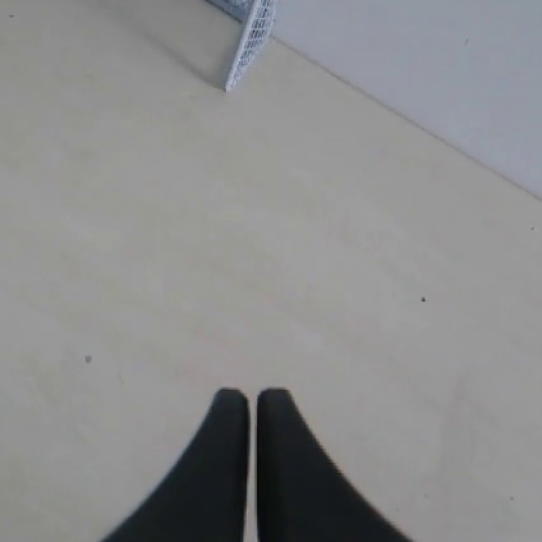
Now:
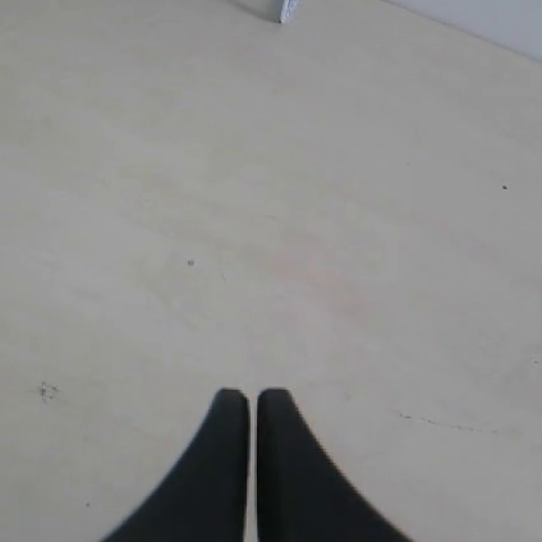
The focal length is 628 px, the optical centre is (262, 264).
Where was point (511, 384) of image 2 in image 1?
[398, 518]
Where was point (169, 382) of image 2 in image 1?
[42, 499]
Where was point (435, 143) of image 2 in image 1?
[362, 244]
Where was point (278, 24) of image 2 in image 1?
[222, 92]
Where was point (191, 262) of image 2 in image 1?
[88, 359]
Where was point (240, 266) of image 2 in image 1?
[141, 368]
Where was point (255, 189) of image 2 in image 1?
[169, 280]
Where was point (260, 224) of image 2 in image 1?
[169, 320]
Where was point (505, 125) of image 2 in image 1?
[435, 231]
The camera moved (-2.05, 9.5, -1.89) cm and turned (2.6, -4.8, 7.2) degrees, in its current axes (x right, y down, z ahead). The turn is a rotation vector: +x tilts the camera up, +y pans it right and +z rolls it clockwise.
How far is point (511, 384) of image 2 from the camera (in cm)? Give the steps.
Same point in image 1: (398, 518)
Lens distortion: small
Without the rotation = (398, 518) rotated by (-2.6, 4.8, -7.2) degrees = (492, 535)
Parallax in y = 535 - 384 = 151 px
Pixels from centre = 535 - 264 = 271 px
Depth = (focal length * move down - pixels from centre * move ahead) / parallax = (628 * 9.5 - 271 * (-1.89)) / 151 = (5966 - (-512.19)) / 151 = 6478.19 / 151 = 42.9 cm
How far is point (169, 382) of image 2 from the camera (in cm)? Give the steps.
Same point in image 1: (42, 499)
Lens distortion: small
Without the rotation = (42, 499) rotated by (-2.6, 4.8, -7.2) degrees = (128, 549)
Parallax in y = 549 - 382 = 167 px
Pixels from centre = 549 - 264 = 285 px
Depth = (focal length * move down - pixels from centre * move ahead) / parallax = (628 * 9.5 - 285 * (-1.89)) / 167 = (5966 - (-538.65)) / 167 = 6504.65 / 167 = 38.9 cm
